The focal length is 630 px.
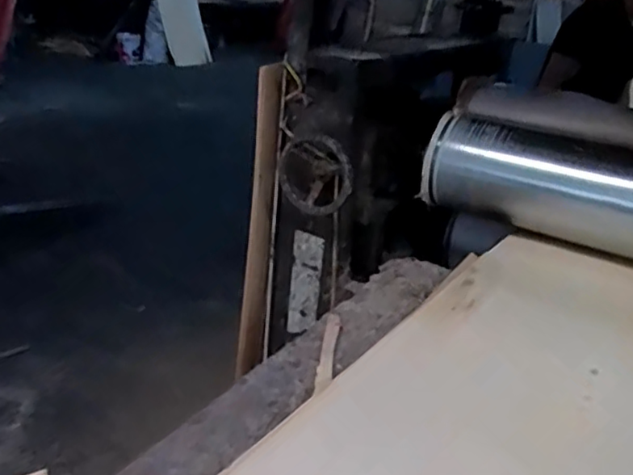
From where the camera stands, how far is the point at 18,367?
2.16 meters

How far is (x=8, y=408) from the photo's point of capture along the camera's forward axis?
1972mm

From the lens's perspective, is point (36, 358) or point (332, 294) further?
point (36, 358)

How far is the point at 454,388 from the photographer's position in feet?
2.73

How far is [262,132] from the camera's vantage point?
125.9 cm

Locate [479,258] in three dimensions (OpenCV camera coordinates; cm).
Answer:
(31.3, 4.1, 120.6)

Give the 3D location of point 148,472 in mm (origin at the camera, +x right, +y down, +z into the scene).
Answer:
(-213, 298, 796)

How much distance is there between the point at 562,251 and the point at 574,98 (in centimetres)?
32.5

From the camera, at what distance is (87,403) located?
80.83 inches

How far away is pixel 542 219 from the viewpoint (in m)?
1.23

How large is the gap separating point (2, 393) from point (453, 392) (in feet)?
5.74

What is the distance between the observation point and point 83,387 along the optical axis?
209.9cm

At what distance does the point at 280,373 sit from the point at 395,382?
230 millimetres

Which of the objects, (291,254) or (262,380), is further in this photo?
(291,254)

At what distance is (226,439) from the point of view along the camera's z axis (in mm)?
853

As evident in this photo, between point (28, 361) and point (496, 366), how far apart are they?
182.2 cm

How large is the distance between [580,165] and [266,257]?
0.67 meters

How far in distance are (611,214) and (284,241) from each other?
0.65 m

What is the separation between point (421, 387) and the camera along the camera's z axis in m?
0.83

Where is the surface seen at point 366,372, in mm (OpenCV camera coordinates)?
(69, 186, 867)

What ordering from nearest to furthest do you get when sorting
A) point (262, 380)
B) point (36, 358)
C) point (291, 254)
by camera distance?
point (262, 380)
point (291, 254)
point (36, 358)

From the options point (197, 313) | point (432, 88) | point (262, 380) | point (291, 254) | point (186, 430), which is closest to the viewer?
point (186, 430)

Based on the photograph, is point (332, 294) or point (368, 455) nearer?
point (368, 455)
